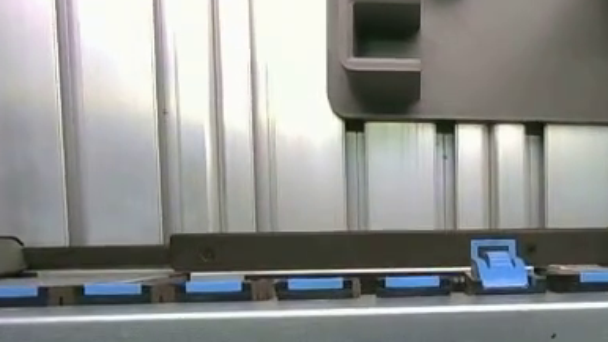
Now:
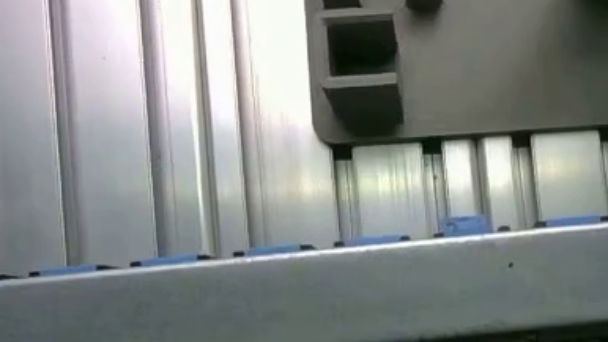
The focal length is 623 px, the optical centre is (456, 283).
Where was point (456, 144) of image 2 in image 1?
[469, 127]
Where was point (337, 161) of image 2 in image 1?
[348, 133]
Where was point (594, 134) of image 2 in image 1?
[607, 129]
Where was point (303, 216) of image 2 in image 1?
[311, 187]
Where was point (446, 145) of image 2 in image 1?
[460, 127]
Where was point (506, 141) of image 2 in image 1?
[519, 127]
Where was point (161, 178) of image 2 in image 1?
[168, 138]
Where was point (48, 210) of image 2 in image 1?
[49, 161]
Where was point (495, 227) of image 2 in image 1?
[501, 215]
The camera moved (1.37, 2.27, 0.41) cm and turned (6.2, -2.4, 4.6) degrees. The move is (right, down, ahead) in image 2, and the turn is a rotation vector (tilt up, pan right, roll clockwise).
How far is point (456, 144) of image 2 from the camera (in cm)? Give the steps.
In image 1: (469, 127)
Lens distortion: small
Without the rotation = (469, 127) rotated by (-6.2, 2.4, -4.6) degrees = (485, 195)
Disparity in y = 195 - 144 = 51 px
Pixels from centre = 195 - 283 = -88 px
Depth = (focal length · move down - pixels from centre · move ahead) / disparity = (623 · 2.27 - (-88) · 0.41) / 51 = (1414.21 - (-36.08)) / 51 = 1450.29 / 51 = 28.4 cm
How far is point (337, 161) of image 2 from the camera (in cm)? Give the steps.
In image 1: (348, 133)
Lens distortion: small
Without the rotation = (348, 133) rotated by (-6.2, 2.4, -4.6) degrees = (368, 211)
Disparity in y = 211 - 161 = 50 px
Pixels from centre = 211 - 283 = -72 px
Depth = (focal length · move down - pixels from centre · move ahead) / disparity = (623 · 2.27 - (-72) · 0.41) / 50 = (1414.21 - (-29.52)) / 50 = 1443.73 / 50 = 28.9 cm
